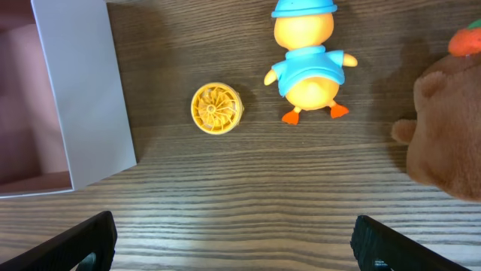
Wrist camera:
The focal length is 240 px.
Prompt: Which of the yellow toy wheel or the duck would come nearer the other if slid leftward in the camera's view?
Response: the duck

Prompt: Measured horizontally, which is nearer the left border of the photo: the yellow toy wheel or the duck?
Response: the yellow toy wheel

